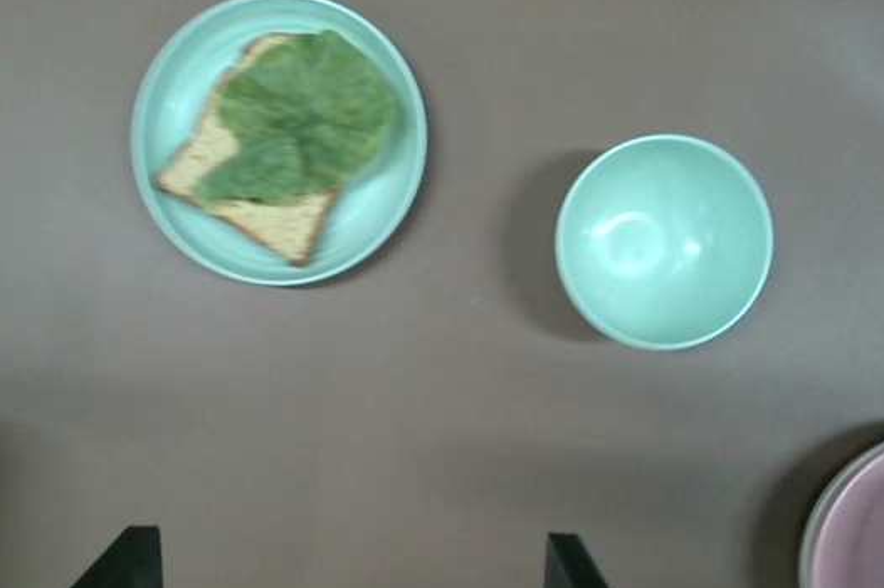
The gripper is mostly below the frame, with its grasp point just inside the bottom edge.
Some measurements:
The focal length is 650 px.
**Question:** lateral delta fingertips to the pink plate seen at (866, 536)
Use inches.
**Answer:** Estimate: 12.9 inches right.

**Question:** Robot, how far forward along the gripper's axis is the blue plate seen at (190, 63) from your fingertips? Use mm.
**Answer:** Estimated 304 millimeters.

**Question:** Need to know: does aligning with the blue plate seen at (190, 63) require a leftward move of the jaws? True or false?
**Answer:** True.

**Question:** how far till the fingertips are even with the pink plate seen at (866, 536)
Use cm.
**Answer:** Looks like 26.3 centimeters.

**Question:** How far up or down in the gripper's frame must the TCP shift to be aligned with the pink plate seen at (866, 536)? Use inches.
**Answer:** Shift 4.2 inches down.

